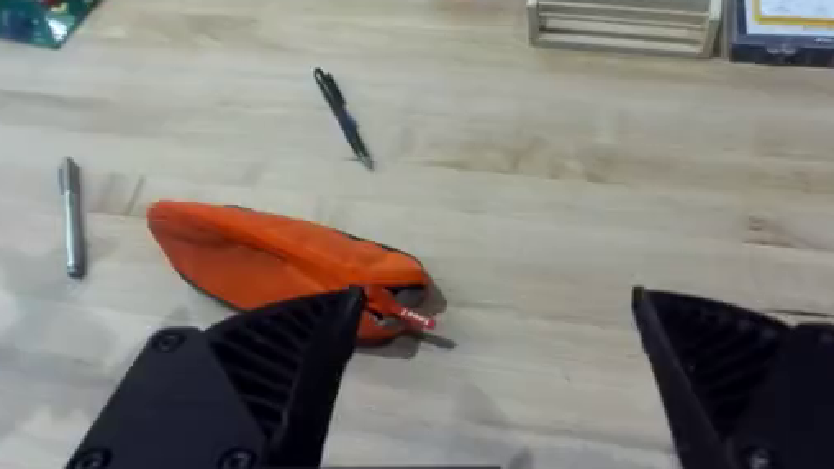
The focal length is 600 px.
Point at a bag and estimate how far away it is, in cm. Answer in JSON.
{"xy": [259, 259], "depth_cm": 46.9}
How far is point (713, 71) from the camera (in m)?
0.59
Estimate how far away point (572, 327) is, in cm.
48.3
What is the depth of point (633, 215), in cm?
52.5
